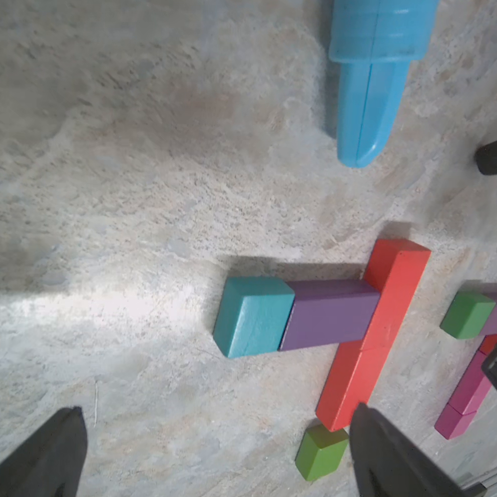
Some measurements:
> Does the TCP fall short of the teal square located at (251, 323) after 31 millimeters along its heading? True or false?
True.
